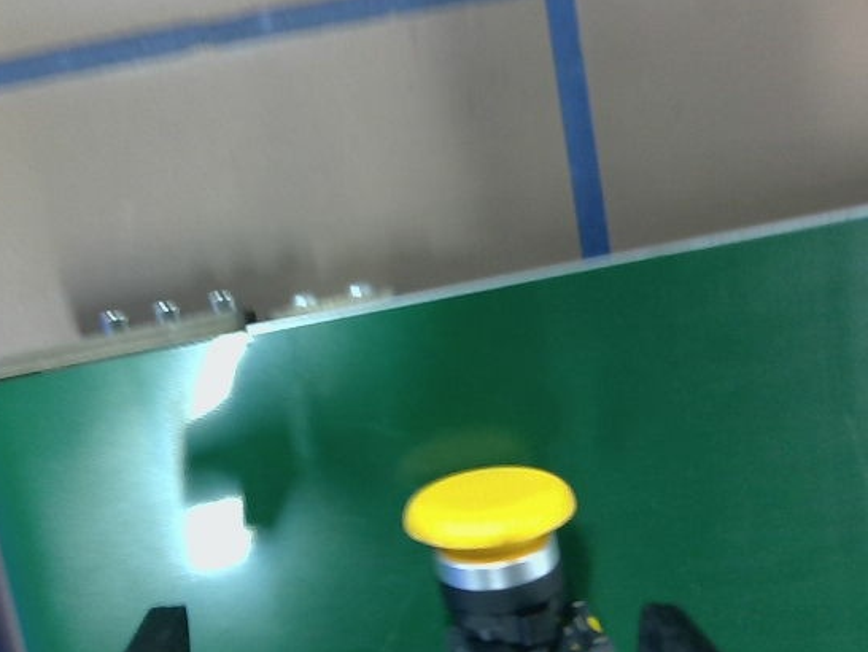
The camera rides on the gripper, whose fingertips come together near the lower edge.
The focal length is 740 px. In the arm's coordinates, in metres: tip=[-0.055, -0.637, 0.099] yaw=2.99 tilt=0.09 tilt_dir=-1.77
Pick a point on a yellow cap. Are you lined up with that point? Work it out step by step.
Yellow cap: pixel (488, 512)
Spot straight below the gripper: (411, 569)
Gap right in the image ~ 0.018 m
Gap up in the image ~ 0.018 m
Image right, in the arm's axes = (cos(yaw), sin(yaw)) = (cos(2.99), sin(2.99)) = (-0.989, 0.151)
Image up, in the arm's axes = (-sin(yaw), cos(yaw)) = (-0.151, -0.989)
Move = gap right * image right + gap up * image up = 0.018 * (-0.989, 0.151) + 0.018 * (-0.151, -0.989) = (-0.021, -0.015) m
Target = tip + move = (-0.055, -0.637) + (-0.021, -0.015) = (-0.076, -0.652) m
Length of the move = sqrt((-0.021)**2 + (-0.015)**2) = 0.026 m
Lined up (within 0.02 m)? 0.026 >= 0.02, so no
